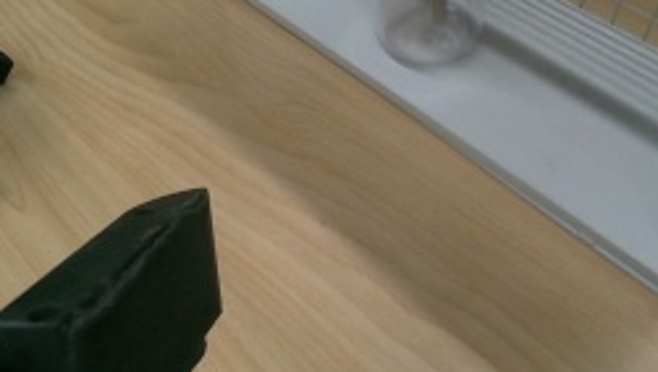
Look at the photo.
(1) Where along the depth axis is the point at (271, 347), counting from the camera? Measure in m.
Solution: 0.289
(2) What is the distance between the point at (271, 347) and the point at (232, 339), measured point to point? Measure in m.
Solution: 0.020
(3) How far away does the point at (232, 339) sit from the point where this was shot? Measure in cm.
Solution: 29.4
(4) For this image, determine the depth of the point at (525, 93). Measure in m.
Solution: 0.344
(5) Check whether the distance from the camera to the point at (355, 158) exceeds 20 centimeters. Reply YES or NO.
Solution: YES
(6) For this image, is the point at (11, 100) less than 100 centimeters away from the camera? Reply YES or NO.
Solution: YES
